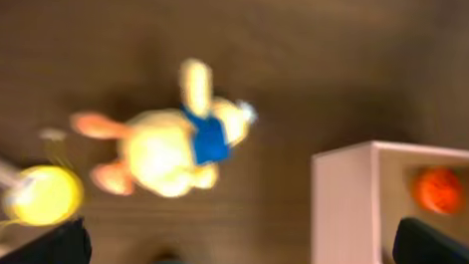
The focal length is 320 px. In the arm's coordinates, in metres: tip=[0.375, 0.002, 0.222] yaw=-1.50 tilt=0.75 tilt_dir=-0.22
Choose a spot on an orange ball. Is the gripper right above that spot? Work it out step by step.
Orange ball: at (438, 187)
Going straight down, the gripper lands at: (181, 215)
Offset right in the picture ≈ 0.292 m
Offset up in the picture ≈ 0.031 m
Picture right, in the arm's axes = (cos(yaw), sin(yaw)) = (cos(-1.50), sin(-1.50)) = (0.071, -0.997)
Picture up, in the arm's axes = (-sin(yaw), cos(yaw)) = (0.997, 0.071)
Move = offset right × picture right + offset up × picture up = 0.292 × (0.071, -0.997) + 0.031 × (0.997, 0.071) = (0.052, -0.289) m
Target = tip + move = (0.375, 0.002) + (0.052, -0.289) = (0.427, -0.287) m
Distance to move = √(0.052² + (-0.289)²) = 0.294 m
Lined up (within 0.02 m)? 0.294 ≥ 0.02, so no
